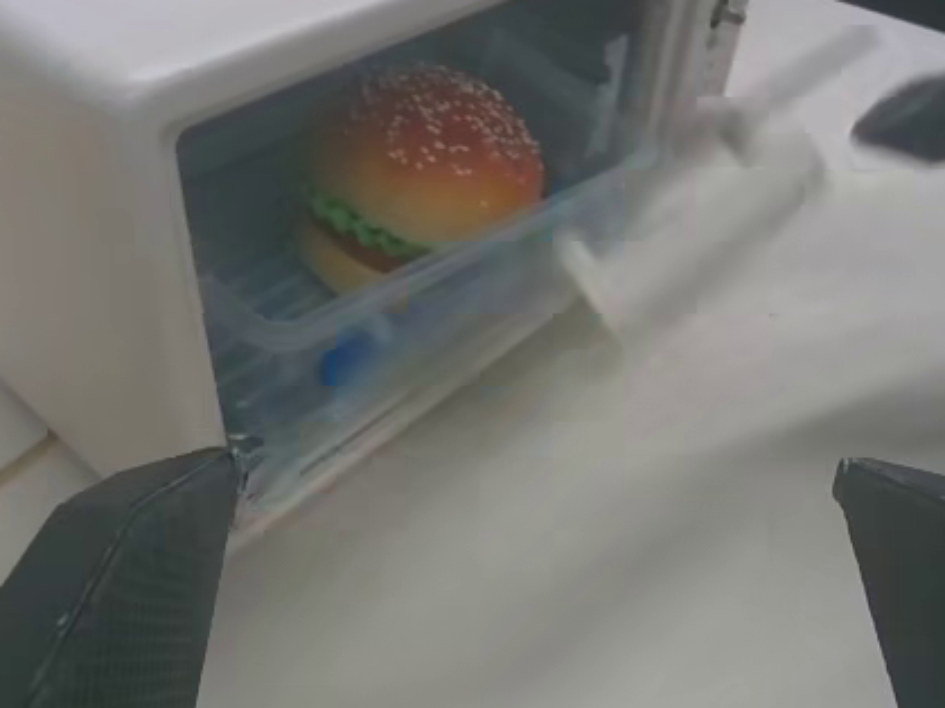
To pick up the sesame-bun burger, how wide is it across?
=> around 8.1 cm
I'd like the distance from the camera to the sesame-bun burger.
=> around 29.7 cm
